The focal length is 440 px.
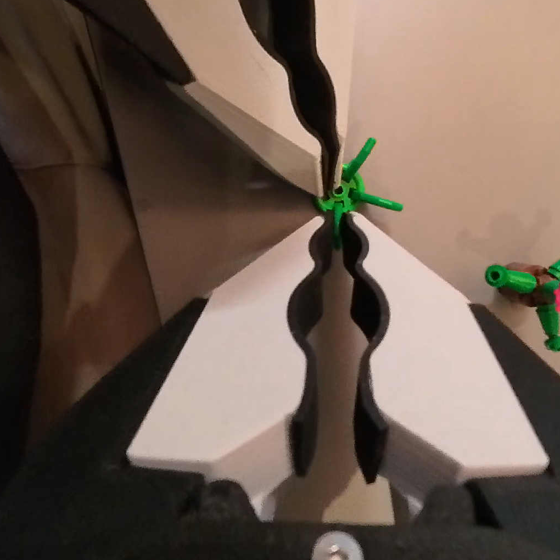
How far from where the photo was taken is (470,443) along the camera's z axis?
0.065m

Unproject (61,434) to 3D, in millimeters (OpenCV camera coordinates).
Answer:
(-32, 23, 75)

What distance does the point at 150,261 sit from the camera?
0.531 ft

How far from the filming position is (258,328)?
0.090 metres

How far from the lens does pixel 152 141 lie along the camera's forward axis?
15.6cm

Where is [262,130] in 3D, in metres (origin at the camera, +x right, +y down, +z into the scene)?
(-0.004, -0.040, 0.116)

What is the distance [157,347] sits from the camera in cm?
8.8

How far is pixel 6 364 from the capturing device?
156 mm

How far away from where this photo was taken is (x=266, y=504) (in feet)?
0.571

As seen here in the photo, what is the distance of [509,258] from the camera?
0.533ft

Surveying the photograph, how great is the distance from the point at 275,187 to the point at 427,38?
0.079m

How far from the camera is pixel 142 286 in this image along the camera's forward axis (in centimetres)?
16.8

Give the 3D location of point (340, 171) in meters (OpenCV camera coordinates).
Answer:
(0.022, -0.037, 0.146)
